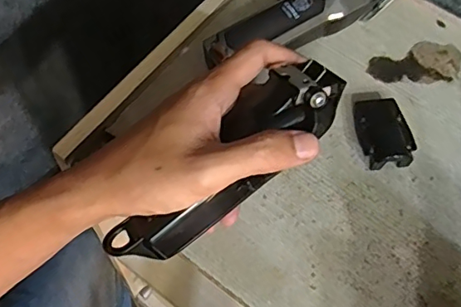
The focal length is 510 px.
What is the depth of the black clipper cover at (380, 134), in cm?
37.3
